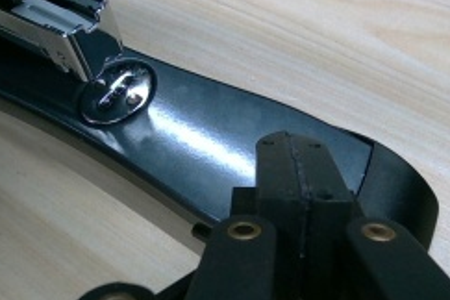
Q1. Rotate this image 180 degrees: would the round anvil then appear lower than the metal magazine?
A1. no

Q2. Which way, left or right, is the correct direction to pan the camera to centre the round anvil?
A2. left

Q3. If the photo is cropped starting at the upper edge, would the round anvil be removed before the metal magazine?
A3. no

